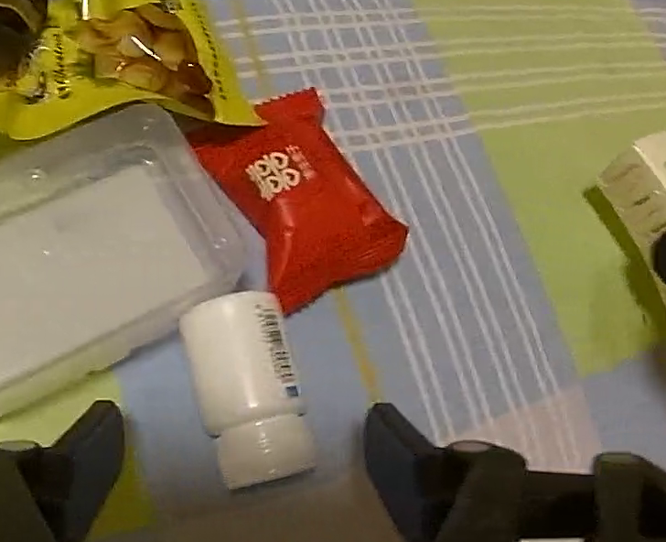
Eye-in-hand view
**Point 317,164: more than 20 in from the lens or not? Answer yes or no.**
no

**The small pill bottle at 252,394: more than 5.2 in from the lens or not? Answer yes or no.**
yes

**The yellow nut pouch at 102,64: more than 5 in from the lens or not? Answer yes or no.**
yes

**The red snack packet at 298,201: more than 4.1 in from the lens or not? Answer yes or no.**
yes

